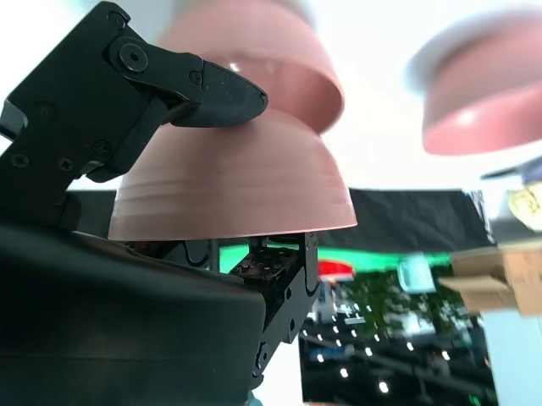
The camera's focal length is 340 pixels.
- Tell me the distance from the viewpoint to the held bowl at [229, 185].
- approx. 10.7 centimeters
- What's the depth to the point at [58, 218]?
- approx. 6.7 centimeters
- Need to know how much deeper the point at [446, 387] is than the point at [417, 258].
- approx. 371.9 centimeters
